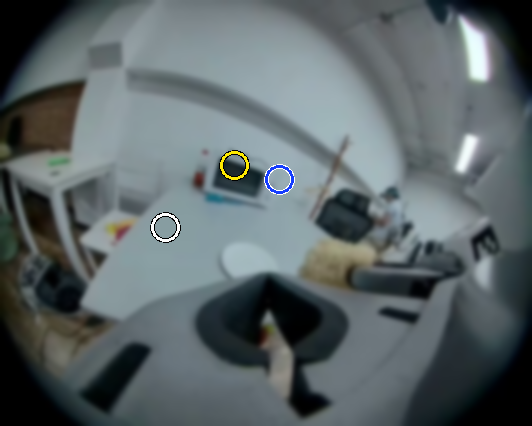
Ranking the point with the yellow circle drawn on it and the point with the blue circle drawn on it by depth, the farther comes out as the point with the blue circle drawn on it.
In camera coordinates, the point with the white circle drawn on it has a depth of 303 mm.
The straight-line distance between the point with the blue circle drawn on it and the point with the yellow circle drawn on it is 293 mm.
